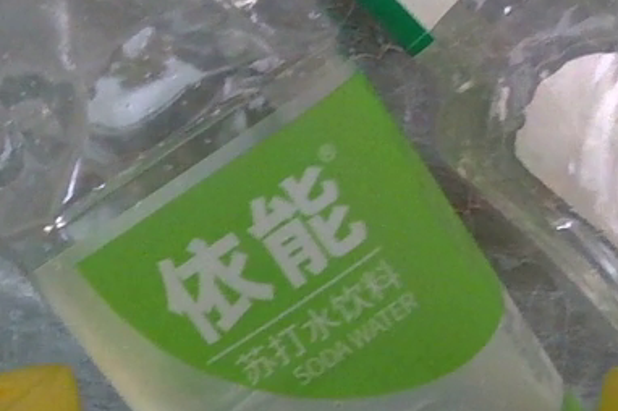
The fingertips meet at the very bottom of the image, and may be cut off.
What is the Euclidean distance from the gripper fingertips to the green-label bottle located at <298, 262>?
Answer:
About 0.026 metres
